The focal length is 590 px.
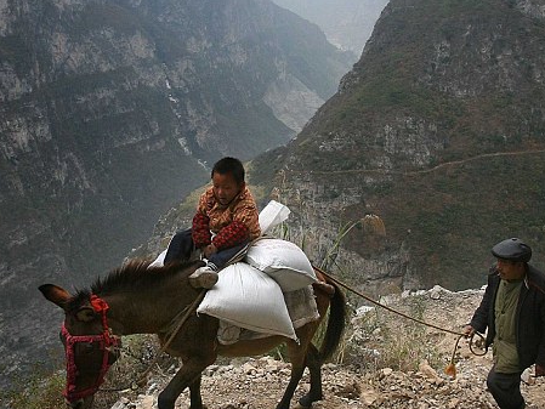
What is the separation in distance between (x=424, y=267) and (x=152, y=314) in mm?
34119

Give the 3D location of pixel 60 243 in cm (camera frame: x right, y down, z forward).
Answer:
(-2183, 399, 6101)

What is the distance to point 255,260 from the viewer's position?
16.5 ft

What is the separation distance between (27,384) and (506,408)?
224 inches

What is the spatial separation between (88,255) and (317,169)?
30203 millimetres

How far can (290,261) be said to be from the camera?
5055mm

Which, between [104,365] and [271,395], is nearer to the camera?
[104,365]

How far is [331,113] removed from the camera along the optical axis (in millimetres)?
51136

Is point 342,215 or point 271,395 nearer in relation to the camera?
point 271,395

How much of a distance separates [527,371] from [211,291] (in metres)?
4.55

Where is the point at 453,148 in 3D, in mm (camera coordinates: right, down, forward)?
(13818, -4264, 45451)

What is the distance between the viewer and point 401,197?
42.6 meters

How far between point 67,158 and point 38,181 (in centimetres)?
620

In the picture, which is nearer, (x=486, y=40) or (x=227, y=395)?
(x=227, y=395)

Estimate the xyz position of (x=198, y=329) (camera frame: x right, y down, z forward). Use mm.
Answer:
(-608, 1028, 4890)

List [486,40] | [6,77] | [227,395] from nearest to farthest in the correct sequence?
1. [227,395]
2. [486,40]
3. [6,77]

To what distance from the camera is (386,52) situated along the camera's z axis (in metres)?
55.2

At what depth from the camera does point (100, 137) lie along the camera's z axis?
75.7 m

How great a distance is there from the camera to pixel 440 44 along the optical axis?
171ft

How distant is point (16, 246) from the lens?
5512 cm

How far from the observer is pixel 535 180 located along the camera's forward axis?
40.8m

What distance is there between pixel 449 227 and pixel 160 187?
47.7 metres

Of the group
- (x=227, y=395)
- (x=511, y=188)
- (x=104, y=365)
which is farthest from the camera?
(x=511, y=188)
